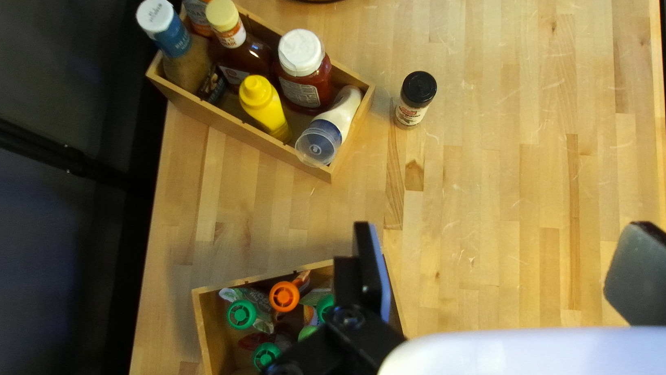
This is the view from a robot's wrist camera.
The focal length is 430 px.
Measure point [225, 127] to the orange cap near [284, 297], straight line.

288 mm.

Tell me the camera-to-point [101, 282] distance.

770 mm.

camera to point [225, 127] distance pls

624 mm.

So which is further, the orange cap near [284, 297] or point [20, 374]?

Point [20, 374].

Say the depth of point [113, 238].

802 mm.

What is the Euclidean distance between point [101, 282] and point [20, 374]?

207 mm.

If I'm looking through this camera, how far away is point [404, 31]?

701 mm.

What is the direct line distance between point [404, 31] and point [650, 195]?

436 mm.

